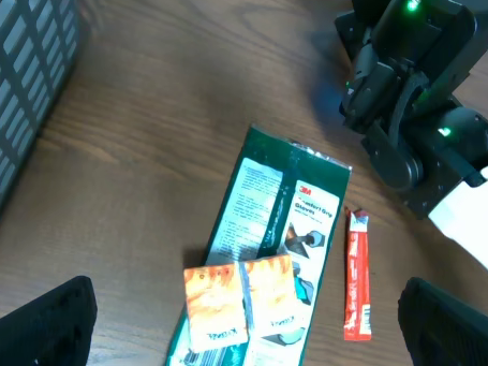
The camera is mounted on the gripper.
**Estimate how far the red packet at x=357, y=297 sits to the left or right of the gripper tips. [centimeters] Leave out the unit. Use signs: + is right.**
12.9

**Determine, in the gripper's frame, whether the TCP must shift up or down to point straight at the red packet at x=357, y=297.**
down

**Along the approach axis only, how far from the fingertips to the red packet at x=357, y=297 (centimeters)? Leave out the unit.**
22.5

